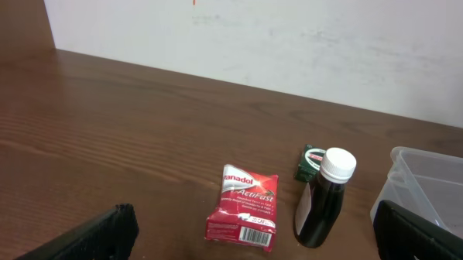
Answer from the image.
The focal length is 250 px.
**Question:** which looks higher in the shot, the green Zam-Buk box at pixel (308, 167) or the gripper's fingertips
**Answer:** the green Zam-Buk box at pixel (308, 167)

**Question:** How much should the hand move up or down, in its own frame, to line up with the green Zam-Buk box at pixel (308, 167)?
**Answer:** down by 5.3 in

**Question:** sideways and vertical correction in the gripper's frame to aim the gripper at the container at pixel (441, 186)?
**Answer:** right by 8.7 in and down by 4.5 in

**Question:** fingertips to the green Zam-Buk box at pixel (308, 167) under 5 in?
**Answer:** no

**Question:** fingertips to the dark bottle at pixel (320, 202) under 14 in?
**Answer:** yes

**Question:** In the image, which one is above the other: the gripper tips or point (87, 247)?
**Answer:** the gripper tips

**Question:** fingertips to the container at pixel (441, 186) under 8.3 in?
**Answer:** no

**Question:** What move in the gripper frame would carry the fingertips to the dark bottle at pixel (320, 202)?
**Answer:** right by 2.7 in, down by 3.9 in and forward by 4.5 in

